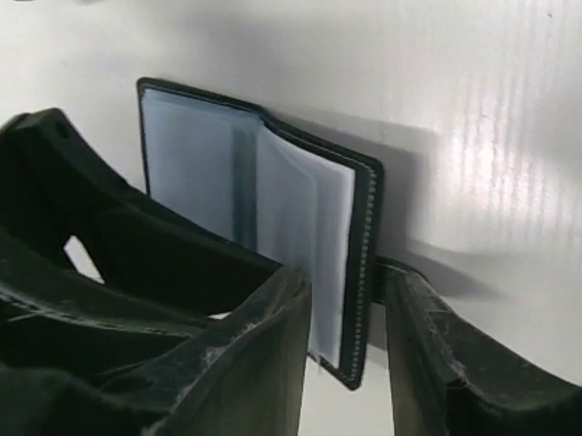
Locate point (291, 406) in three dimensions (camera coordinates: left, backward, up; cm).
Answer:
(0.0, -11.2, -3.7)

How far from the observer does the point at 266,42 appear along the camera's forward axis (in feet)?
0.790

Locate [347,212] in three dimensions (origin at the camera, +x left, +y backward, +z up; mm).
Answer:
(-22, -217, 2)

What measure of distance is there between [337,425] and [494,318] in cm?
12.0

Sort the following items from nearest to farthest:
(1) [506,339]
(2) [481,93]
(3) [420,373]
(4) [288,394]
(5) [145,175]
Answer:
1. (3) [420,373]
2. (4) [288,394]
3. (2) [481,93]
4. (1) [506,339]
5. (5) [145,175]

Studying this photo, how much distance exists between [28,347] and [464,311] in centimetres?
15.5

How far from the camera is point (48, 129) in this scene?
223mm

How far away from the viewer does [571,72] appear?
16.6cm

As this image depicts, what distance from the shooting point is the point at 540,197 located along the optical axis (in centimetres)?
18.5

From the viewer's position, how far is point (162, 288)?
0.246m

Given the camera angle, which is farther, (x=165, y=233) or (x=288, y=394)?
(x=165, y=233)

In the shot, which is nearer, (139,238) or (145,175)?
(139,238)

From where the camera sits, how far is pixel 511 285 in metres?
0.203

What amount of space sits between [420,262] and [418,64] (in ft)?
0.258

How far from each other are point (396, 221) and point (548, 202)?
0.063 m

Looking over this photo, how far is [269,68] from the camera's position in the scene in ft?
0.802

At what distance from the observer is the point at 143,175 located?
318 mm

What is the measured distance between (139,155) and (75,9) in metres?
0.085

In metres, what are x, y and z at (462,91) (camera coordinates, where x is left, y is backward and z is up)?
(-0.060, -0.191, 0.044)

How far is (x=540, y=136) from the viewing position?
0.585ft

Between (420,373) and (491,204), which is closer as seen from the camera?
(420,373)

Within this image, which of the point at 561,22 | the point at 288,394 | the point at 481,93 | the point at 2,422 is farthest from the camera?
the point at 481,93

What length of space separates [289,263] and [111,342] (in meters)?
0.088
